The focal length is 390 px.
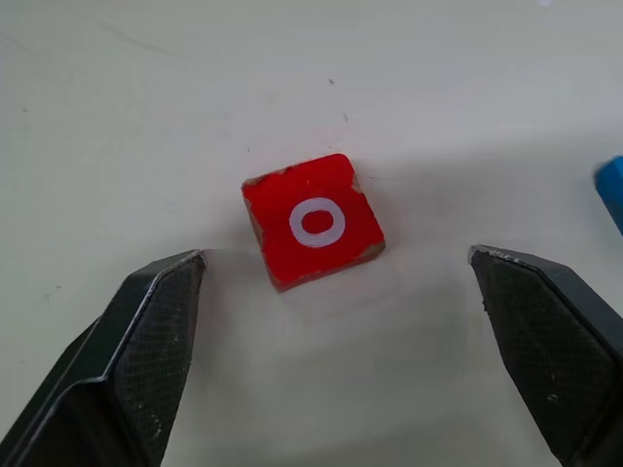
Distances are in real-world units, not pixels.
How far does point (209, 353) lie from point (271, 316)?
0.018m

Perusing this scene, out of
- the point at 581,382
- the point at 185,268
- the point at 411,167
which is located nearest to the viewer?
the point at 581,382

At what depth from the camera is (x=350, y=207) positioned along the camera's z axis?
105 mm

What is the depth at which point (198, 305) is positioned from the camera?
10.1 centimetres

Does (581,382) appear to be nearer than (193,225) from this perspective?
Yes

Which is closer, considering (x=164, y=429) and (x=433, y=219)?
(x=164, y=429)

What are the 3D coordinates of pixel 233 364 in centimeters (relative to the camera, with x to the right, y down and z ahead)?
(-1.9, 3.4, 9.8)

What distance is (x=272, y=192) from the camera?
10.5 cm

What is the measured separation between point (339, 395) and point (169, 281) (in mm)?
51

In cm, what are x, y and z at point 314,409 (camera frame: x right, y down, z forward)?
(0.2, 4.4, 9.6)

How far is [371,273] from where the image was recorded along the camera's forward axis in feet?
0.356

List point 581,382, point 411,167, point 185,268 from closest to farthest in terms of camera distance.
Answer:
point 581,382
point 185,268
point 411,167

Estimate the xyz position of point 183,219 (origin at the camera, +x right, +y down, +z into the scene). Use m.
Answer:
(-0.036, -0.004, 0.111)

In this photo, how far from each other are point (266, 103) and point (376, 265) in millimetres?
64

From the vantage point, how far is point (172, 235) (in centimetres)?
10.9

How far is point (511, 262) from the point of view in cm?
8.3

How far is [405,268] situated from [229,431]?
0.062m

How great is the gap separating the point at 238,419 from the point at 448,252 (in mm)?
72

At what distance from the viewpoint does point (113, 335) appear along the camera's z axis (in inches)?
2.43

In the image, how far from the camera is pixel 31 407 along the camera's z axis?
0.176 ft

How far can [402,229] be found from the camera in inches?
4.45

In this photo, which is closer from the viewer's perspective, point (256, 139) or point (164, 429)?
point (164, 429)

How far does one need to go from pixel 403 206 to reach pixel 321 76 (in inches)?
2.12
